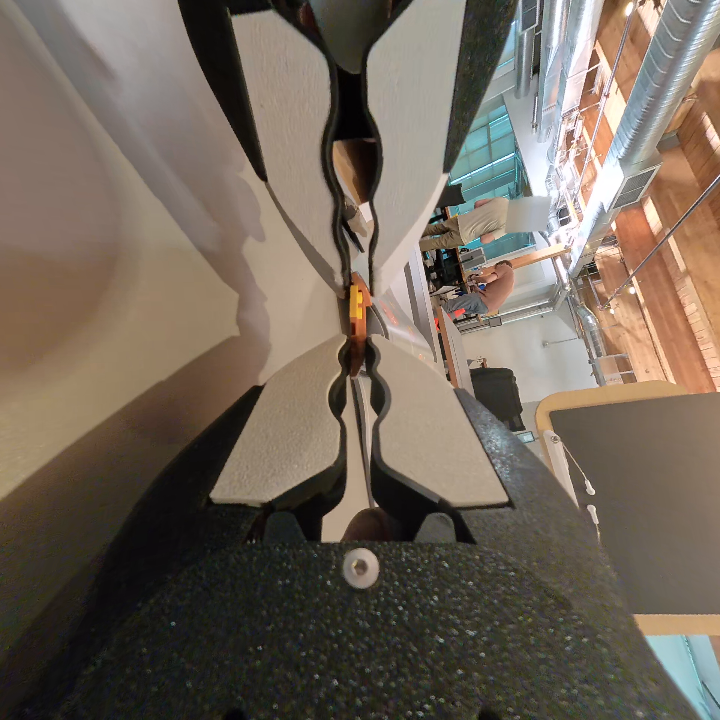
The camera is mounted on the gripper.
Which is closer: the spot at pixel [268, 309], the spot at pixel [385, 462]? -> the spot at pixel [385, 462]
Is the spot at pixel [145, 160] nearer to the point the photo was taken from than the spot at pixel [703, 556]? -> Yes.
distance camera the spot at pixel [98, 157] -> Its depth is about 10.9cm.
what is distance of the spot at pixel [468, 265] to the camera -> Maybe 406.4cm.
Estimate how far from the lens the spot at pixel [118, 81] is. -> It's 12.3cm away.
